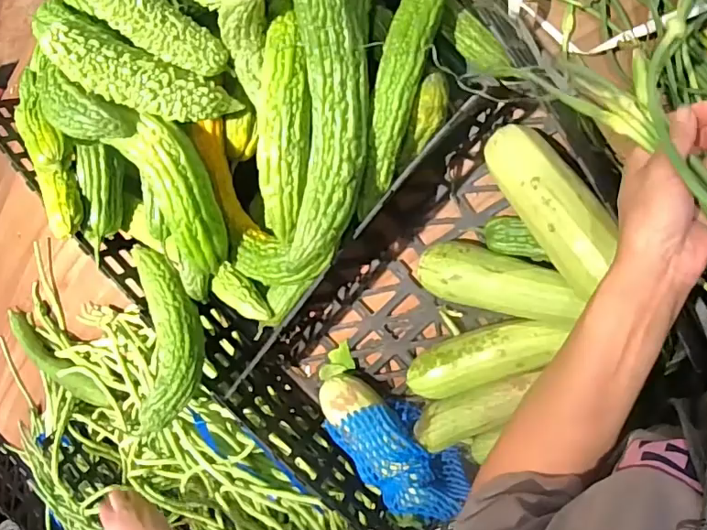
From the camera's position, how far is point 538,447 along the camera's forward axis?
1.089 feet

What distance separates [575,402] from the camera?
32.1 cm

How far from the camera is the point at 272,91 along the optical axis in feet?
1.354

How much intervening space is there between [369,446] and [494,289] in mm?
217

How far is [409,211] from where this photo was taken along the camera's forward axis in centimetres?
55.5

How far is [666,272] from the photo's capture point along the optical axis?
28.9 cm

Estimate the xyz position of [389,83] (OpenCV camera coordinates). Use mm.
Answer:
(20, -139, 419)

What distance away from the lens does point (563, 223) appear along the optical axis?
0.417 meters

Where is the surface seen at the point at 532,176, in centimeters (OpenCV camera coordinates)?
(13.9, -7.3, 43.2)

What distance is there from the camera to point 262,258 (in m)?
0.504

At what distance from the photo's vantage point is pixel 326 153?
0.418 meters

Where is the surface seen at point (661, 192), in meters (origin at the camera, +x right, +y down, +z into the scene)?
(0.170, -0.048, 0.286)

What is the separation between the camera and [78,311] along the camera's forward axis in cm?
77.4
